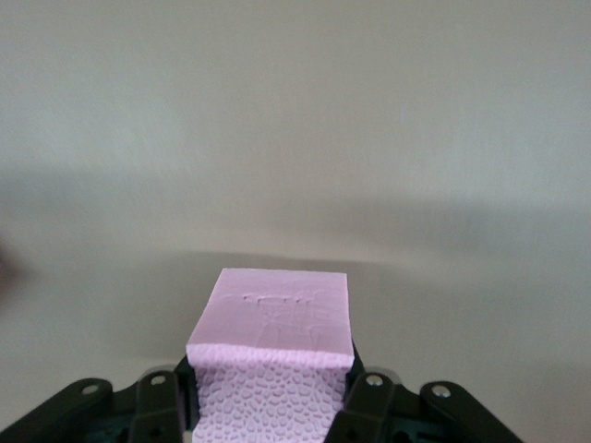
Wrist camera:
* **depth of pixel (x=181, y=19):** 0.221 meters
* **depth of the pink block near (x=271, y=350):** 0.117 meters
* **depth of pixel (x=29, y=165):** 0.231 meters
